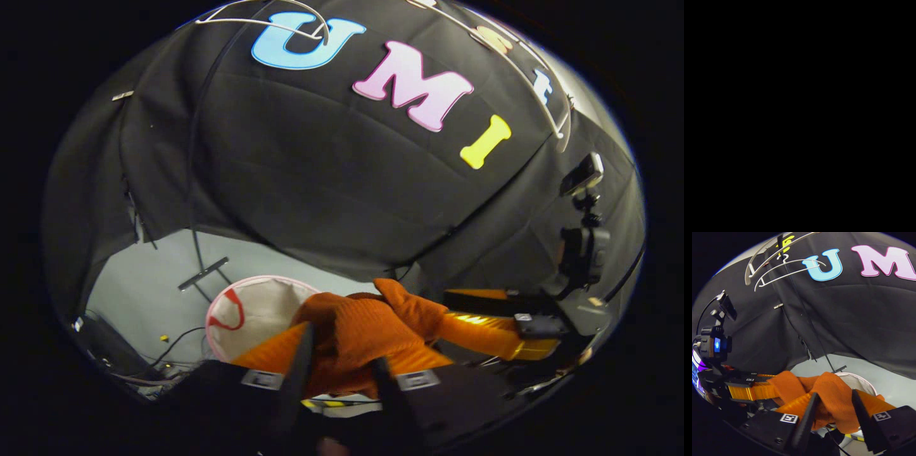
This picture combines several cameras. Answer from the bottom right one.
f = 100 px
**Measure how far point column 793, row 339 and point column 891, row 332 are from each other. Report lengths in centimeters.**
approximately 110.0 cm

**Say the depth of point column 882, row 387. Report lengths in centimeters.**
approximately 72.0 cm

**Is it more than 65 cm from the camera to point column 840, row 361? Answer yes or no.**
yes

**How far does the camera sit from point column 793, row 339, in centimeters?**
approximately 130.4 cm

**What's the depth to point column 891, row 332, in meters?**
approximately 0.495 m

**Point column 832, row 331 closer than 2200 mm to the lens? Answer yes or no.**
yes

